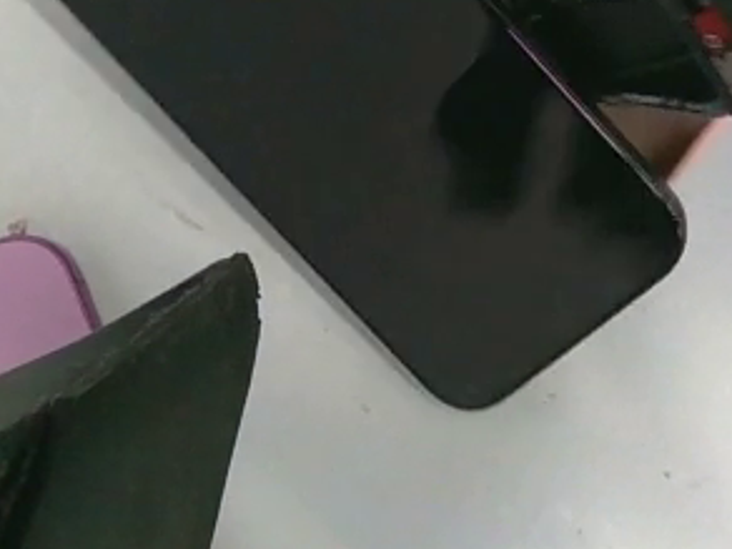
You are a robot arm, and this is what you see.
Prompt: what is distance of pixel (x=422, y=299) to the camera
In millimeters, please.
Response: Depth: 216 millimeters.

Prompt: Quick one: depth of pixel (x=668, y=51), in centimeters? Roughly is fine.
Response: Somewhere near 17 centimeters.

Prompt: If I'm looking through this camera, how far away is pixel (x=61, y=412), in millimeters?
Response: Around 99 millimeters.

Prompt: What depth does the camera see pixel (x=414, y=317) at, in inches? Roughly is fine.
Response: Estimated at 9 inches.

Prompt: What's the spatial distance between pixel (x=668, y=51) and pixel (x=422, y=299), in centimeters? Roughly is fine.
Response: Somewhere around 8 centimeters.

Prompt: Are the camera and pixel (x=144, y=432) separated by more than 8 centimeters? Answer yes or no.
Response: yes

